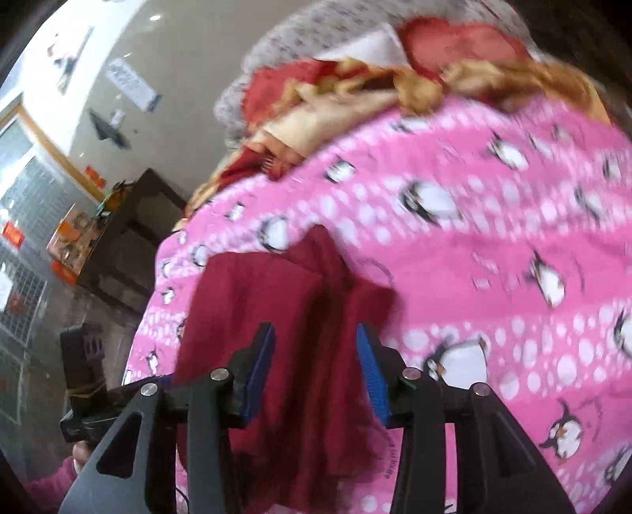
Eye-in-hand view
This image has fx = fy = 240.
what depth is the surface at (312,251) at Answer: 0.225 metres
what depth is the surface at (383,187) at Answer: 0.212 metres
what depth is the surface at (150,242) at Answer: 2.135 metres
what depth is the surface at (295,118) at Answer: 0.317 metres
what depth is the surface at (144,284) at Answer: 2.020 metres
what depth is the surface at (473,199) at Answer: 0.183 metres
